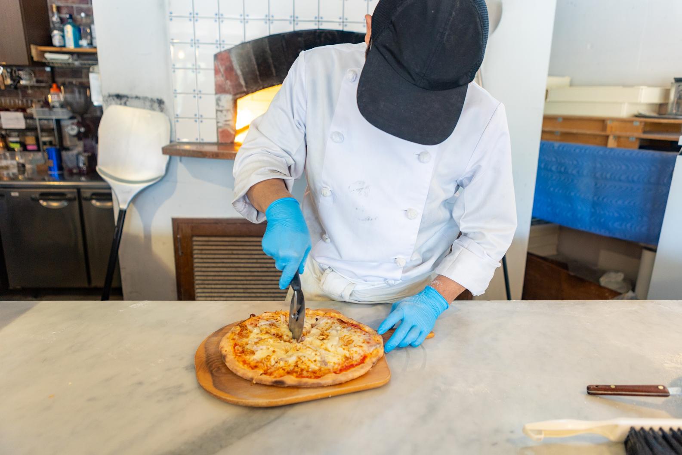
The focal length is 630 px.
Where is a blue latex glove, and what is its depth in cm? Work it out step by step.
Position in the image: (286, 238)
Endpoints: (283, 198), (288, 286)
Span in the image = √((288 - 283)² + (286 - 198)²) = 88 px
Actual span ≈ 16.9 cm
Distance from the camera = focal length · actual span / span in the image = 630 · 16.9 / 88 = 121.0 cm
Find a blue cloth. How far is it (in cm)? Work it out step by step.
Position in the image: (603, 190)
Endpoints: (537, 180), (666, 198)
Span in the image = √((666 - 537)² + (198 - 180)²) = 130 px
Actual span ≈ 51.6 cm
Distance from the camera = focal length · actual span / span in the image = 630 · 51.6 / 130 = 250.1 cm
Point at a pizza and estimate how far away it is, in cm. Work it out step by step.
Position in the image: (304, 357)
Endpoints: (221, 350), (382, 348)
Span in the image = √((382 - 221)² + (350 - 348)²) = 161 px
Actual span ≈ 28.1 cm
Distance from the camera = focal length · actual span / span in the image = 630 · 28.1 / 161 = 110.0 cm
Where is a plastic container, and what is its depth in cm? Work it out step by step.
Position in the image: (608, 93)
Endpoints: (547, 93), (667, 95)
Span in the image = √((667 - 547)² + (95 - 93)²) = 120 px
Actual span ≈ 50.1 cm
Distance from the camera = focal length · actual span / span in the image = 630 · 50.1 / 120 = 263.0 cm
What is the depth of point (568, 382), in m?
1.07
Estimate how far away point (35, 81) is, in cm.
312.9
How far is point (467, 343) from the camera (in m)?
1.19
